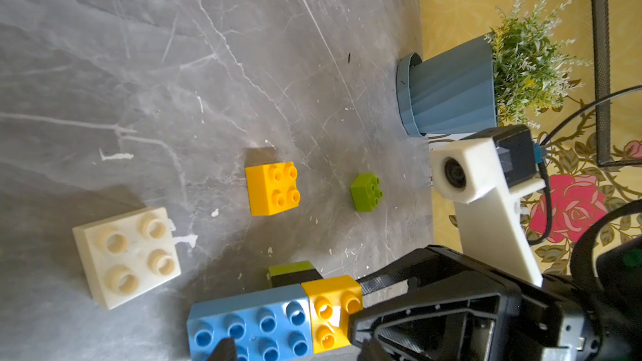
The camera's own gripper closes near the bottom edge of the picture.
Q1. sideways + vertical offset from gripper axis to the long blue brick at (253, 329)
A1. 2.0 centimeters to the left, then 2.7 centimeters down

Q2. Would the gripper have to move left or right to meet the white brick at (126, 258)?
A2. left

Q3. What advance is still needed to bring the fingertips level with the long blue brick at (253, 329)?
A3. 3.1 centimeters

